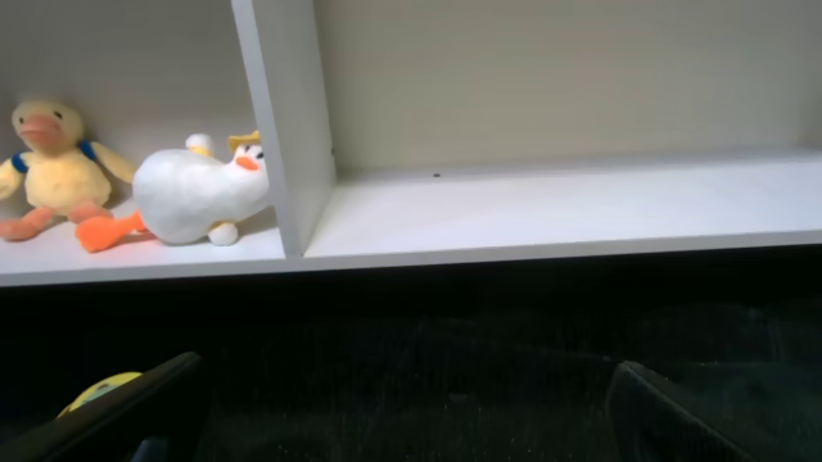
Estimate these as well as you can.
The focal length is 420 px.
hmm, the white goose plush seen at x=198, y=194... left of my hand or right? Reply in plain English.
To line up with the white goose plush seen at x=198, y=194, the gripper must shift left.
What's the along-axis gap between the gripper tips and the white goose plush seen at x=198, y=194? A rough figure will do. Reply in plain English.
The gripper's remaining advance to be level with the white goose plush seen at x=198, y=194 is 0.22 metres.
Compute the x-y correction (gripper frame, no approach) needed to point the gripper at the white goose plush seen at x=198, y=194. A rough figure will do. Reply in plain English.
In the end effector's frame, pointing the fingers straight at the white goose plush seen at x=198, y=194 calls for a shift of 0.16 metres left and 0.05 metres down.
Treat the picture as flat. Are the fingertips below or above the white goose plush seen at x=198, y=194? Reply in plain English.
In the picture, the fingertips are below the white goose plush seen at x=198, y=194.
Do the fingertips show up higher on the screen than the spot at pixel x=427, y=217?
No.
